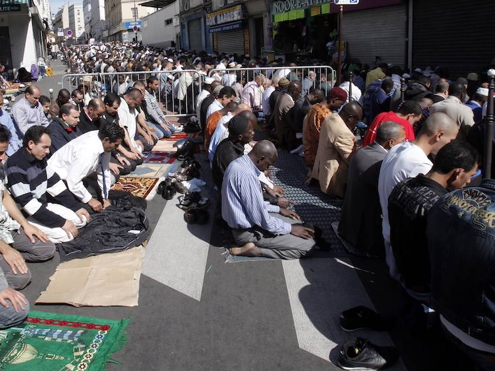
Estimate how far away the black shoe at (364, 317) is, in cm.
316.0
